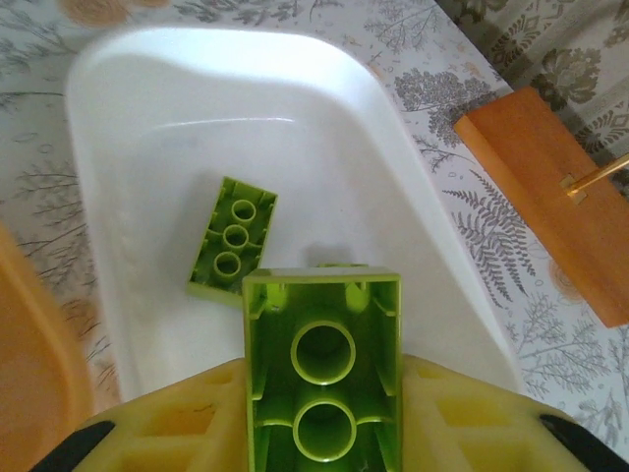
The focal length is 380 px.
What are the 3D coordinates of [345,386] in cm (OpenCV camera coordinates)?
(0.6, 3.5, 8.8)

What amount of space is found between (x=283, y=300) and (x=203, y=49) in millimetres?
166

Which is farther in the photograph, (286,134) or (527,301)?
(527,301)

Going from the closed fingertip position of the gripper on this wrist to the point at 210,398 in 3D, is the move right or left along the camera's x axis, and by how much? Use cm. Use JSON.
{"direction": "left", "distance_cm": 2.2}

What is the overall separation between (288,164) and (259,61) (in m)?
0.07

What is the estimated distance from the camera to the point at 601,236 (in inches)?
13.09

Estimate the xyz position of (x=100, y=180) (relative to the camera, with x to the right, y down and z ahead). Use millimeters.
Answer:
(-100, -26, 175)

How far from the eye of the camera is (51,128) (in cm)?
21.0

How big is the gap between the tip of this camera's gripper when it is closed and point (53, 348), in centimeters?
8.8

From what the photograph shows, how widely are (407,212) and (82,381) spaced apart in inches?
6.83

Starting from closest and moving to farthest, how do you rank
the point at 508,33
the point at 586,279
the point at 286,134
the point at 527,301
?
the point at 286,134, the point at 527,301, the point at 586,279, the point at 508,33

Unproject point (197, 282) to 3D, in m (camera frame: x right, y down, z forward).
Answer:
(-0.058, 0.022, 0.183)

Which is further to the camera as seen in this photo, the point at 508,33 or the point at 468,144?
the point at 508,33

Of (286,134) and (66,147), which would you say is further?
(286,134)

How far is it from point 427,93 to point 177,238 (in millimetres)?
260

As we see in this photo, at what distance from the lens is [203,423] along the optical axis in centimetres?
6.9

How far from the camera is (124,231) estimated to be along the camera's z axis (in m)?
0.19

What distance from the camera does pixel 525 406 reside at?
0.07 meters

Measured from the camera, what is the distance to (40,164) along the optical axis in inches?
7.87

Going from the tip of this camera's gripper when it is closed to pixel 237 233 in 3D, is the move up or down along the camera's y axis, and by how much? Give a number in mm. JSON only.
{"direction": "up", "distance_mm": 36}

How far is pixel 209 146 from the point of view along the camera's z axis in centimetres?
23.9

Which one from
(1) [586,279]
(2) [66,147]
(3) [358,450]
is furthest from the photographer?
(1) [586,279]

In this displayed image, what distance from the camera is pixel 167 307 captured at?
0.19 meters

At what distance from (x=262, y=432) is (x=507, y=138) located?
33.7 centimetres

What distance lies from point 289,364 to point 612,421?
0.993 ft

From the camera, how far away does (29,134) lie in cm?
20.5

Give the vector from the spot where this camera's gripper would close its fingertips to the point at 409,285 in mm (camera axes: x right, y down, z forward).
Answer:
(54, -5, 139)
